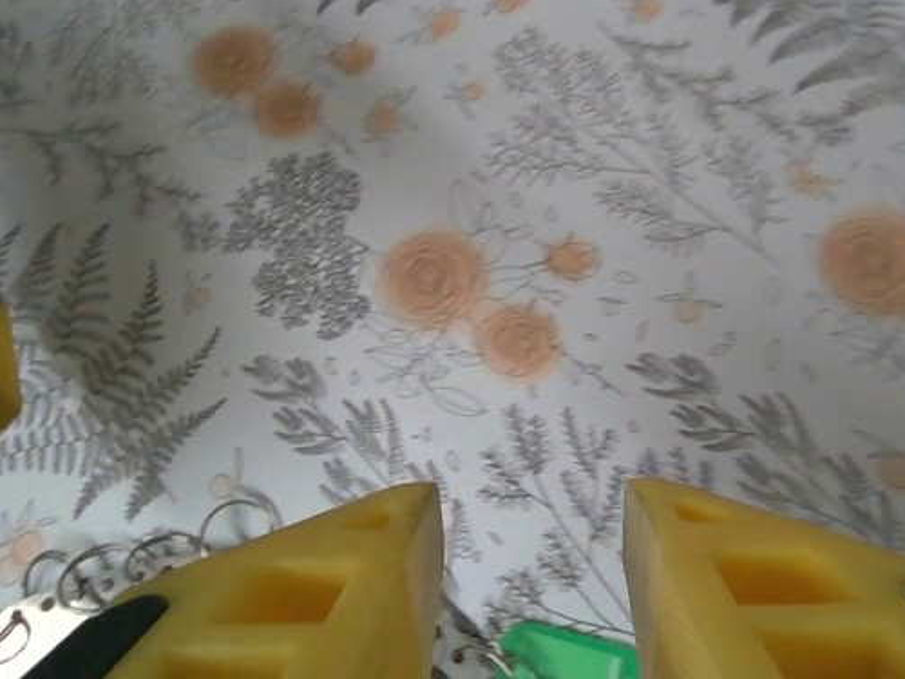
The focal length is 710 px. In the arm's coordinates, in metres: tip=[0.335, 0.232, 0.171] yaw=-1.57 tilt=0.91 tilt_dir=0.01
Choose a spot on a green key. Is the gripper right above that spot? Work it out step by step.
Green key: at (542, 650)
Going straight down, the gripper lands at: (540, 565)
Offset right in the picture ≈ 0.000 m
Offset up in the picture ≈ -0.024 m
Picture right, in the arm's axes = (cos(yaw), sin(yaw)) = (cos(-1.57), sin(-1.57)) = (0.001, -1.000)
Picture up, in the arm's axes = (-sin(yaw), cos(yaw)) = (1.000, 0.001)
Move = offset right × picture right + offset up × picture up = 0.000 × (0.001, -1.000) + (-0.024) × (1.000, 0.001) = (-0.024, 0.000) m
Goal = tip + move = (0.335, 0.232) + (-0.024, 0.000) = (0.311, 0.232) m
Distance to move = √((-0.024)² + 0.000²) = 0.024 m
Lined up (within 0.02 m)? 0.024 ≥ 0.02, so no
